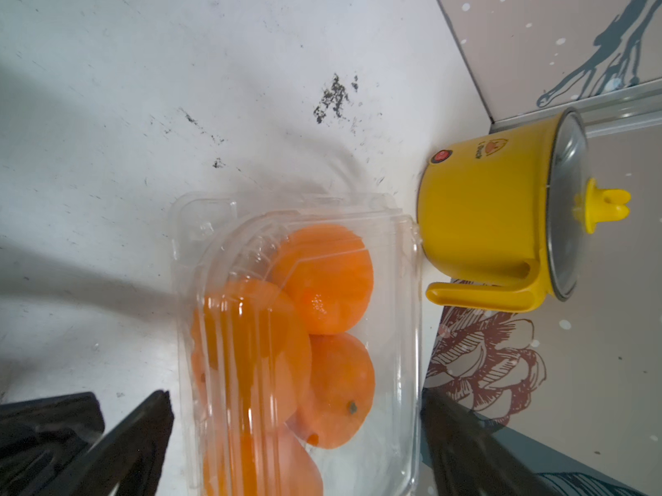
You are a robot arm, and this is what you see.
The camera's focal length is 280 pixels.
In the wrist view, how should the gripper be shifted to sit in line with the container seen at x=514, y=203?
Right 18.5 cm and up 1.0 cm.
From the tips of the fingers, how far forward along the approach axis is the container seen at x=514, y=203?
17.0 cm.
